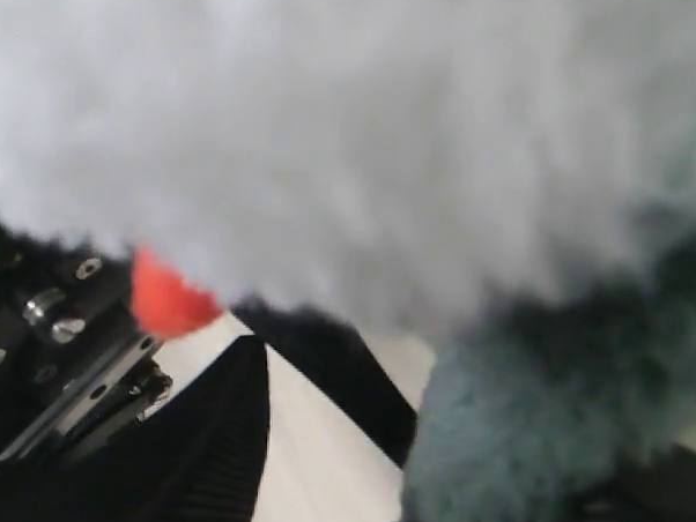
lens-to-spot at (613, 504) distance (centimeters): 5.6
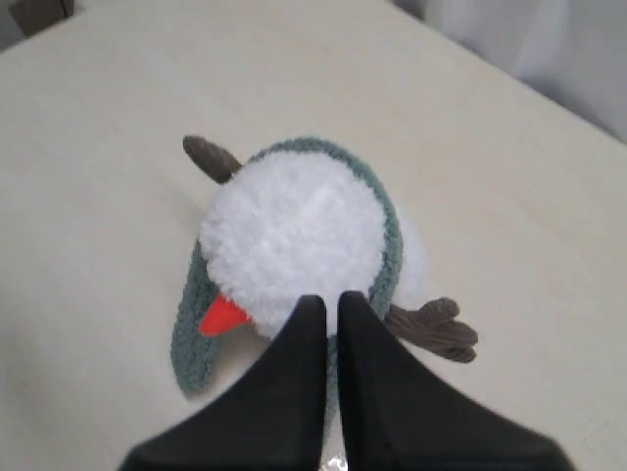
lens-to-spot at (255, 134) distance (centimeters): 50.4
